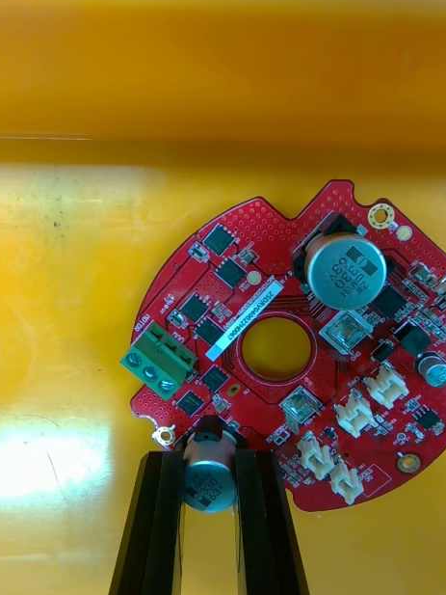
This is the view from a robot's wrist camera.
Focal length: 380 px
Operator: Give me the range from the camera to point x=335, y=179. (in m) Reply in plain English.
Robot: Roughly 0.095 m from the viewpoint.
Operator: Estimate how far from the lens the board seen at x=281, y=352 is. (in m) Reply in plain English.
Robot: Roughly 0.107 m.
Operator: Determine whether point x=289, y=446 is positioned farther from the camera than point x=90, y=111.
Robot: Yes.
Operator: how far is it point x=23, y=444 to the board seen at x=281, y=352
(in m) Reply in plain English.
Robot: That's roughly 0.082 m.
